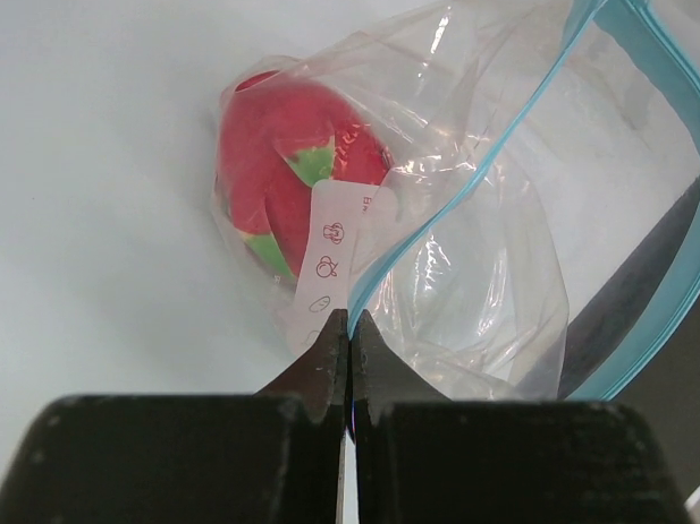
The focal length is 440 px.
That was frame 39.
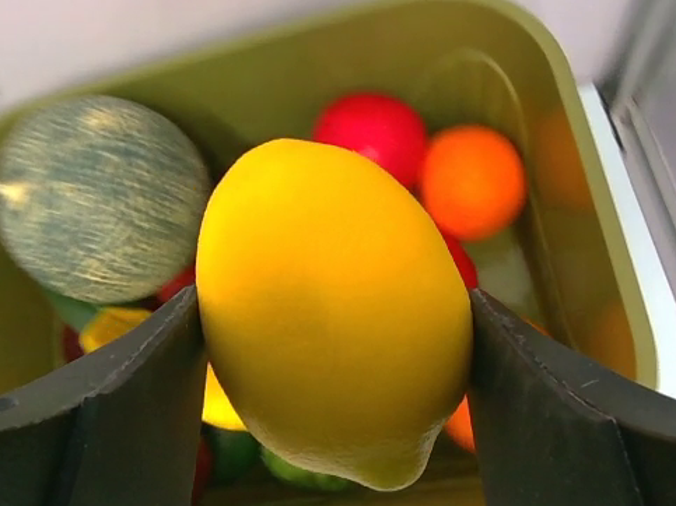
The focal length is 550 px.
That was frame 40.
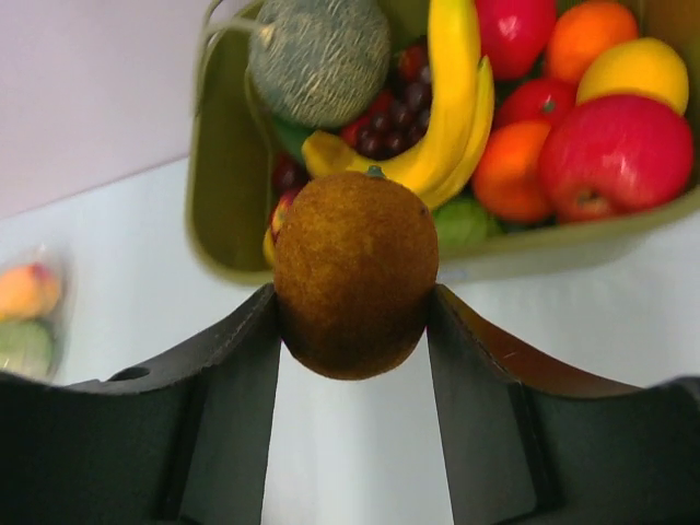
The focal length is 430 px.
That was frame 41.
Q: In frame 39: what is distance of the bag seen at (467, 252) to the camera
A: Roughly 27.5cm.
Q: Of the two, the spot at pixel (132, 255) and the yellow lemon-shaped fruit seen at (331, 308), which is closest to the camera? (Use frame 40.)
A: The yellow lemon-shaped fruit seen at (331, 308) is the nearer one.
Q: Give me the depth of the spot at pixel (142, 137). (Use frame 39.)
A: It's 26.9cm away.
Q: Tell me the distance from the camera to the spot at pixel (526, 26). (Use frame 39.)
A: Depth: 28.3cm.
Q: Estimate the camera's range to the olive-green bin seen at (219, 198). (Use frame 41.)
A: That's 37.0cm.
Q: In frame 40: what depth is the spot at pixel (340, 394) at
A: It's 11.7cm away.
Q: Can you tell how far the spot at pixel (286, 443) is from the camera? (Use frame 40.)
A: Looks like 12.5cm.
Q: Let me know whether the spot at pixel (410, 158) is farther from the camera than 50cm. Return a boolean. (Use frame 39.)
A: False
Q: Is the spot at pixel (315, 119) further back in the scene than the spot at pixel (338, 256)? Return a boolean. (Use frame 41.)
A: True
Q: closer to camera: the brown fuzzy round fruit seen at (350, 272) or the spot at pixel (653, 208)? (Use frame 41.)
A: The brown fuzzy round fruit seen at (350, 272) is closer to the camera.
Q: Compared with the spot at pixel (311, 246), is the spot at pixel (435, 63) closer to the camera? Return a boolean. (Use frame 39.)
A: False
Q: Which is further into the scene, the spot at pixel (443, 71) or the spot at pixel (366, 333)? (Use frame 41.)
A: It's the spot at pixel (443, 71).
